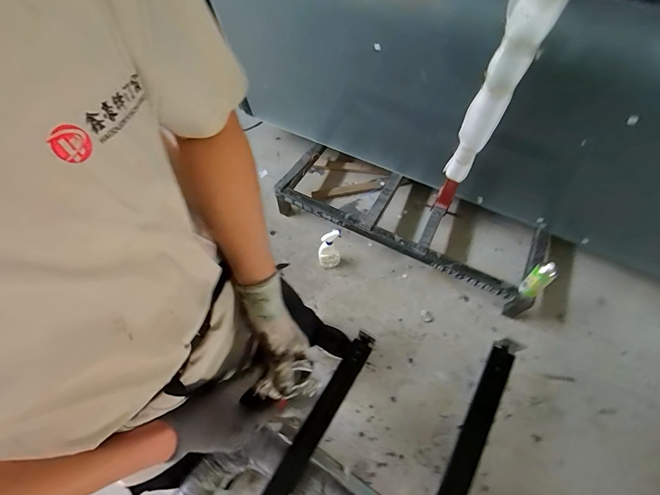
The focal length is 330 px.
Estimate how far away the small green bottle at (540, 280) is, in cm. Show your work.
Endpoints: (521, 295), (555, 263)
True size ≈ 17.9 cm
Size in pixels = √((555 - 521)² + (295 - 263)²) = 47 px
Distance from the camera = focal length × true size / size in pixels = 330 × 17.9 / 47 = 125.7 cm
